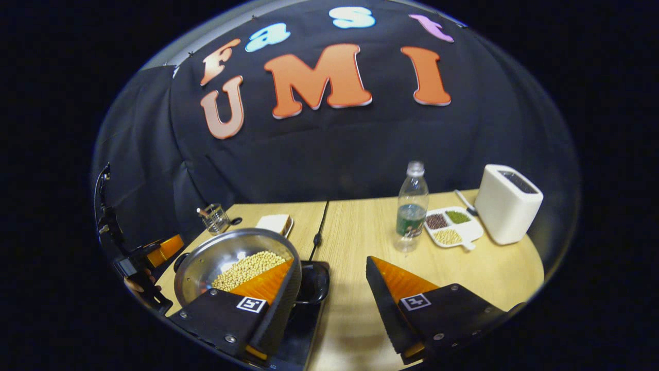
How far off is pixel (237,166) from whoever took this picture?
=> I'd estimate 620 mm.
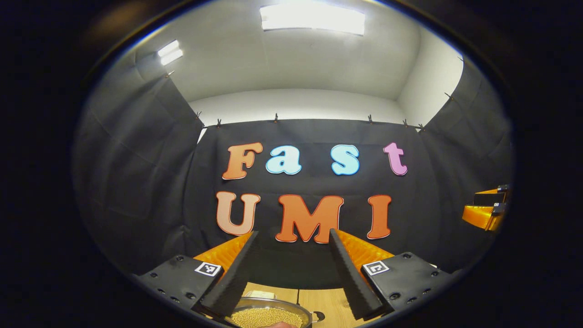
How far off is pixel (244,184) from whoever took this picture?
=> I'd estimate 857 mm.
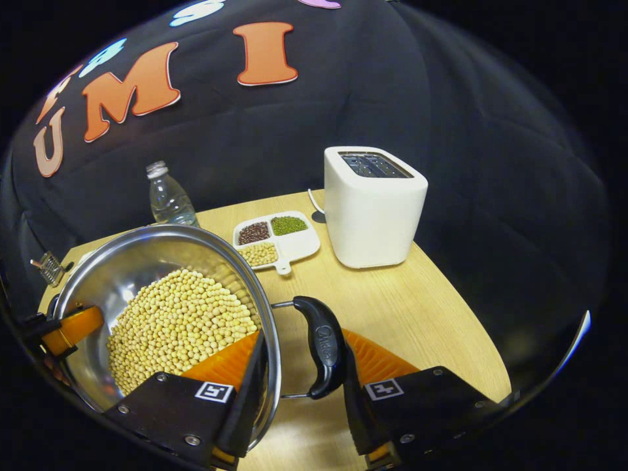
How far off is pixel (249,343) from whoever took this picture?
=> I'd estimate 106 mm.
